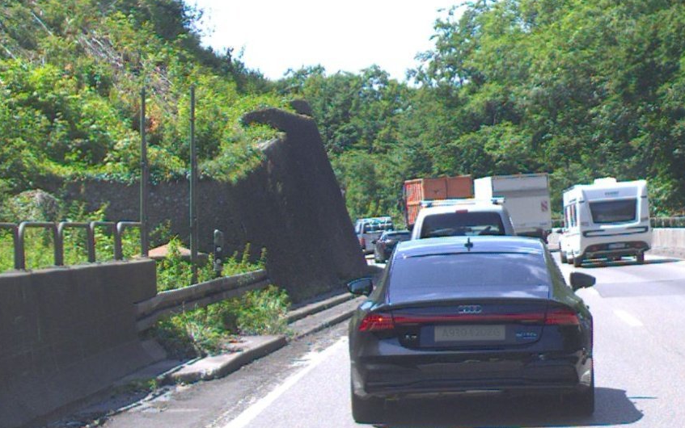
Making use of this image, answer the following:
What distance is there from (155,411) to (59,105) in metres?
25.6

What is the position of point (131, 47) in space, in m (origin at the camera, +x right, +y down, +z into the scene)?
(-5.24, -4.11, 69.24)

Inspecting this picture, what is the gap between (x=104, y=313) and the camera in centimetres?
2512

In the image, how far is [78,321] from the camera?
78.2 ft

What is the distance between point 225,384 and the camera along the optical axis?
27.3 meters

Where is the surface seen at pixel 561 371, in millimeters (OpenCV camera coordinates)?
(1588, 1134, 20021)

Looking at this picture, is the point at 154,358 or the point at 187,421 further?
the point at 154,358

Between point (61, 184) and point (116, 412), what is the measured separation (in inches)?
877

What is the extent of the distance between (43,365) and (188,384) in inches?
196

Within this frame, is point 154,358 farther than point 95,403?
Yes

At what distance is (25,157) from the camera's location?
45.5 metres

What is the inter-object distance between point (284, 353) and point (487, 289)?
12678mm

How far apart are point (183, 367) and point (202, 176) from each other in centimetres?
1876

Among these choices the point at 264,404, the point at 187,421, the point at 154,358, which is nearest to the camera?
the point at 187,421

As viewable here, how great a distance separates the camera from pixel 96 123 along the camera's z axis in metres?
48.8

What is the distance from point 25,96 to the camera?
1903 inches

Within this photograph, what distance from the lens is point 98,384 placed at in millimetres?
23746

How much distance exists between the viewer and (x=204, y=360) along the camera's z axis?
29.7 metres

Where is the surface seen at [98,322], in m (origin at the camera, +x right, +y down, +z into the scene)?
(-2.16, 0.96, 24.73)

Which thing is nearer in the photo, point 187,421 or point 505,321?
point 505,321

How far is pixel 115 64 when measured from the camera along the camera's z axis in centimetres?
6051

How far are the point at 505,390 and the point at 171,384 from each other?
6.74 meters

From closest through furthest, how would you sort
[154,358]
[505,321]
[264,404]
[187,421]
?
[505,321], [187,421], [264,404], [154,358]
